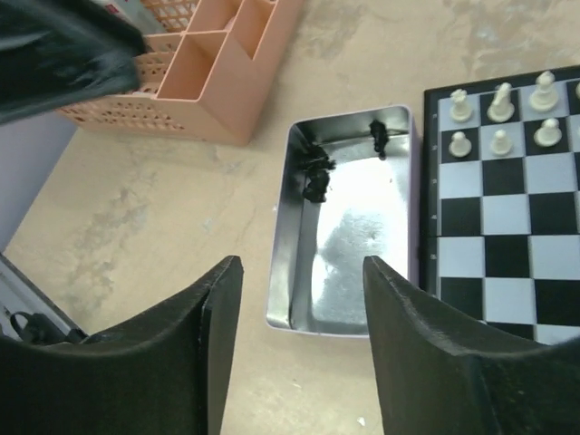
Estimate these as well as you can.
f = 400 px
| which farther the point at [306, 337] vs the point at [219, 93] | the point at [219, 93] |
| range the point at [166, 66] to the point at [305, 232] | 30 cm |
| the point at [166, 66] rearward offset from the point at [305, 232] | 13 cm |
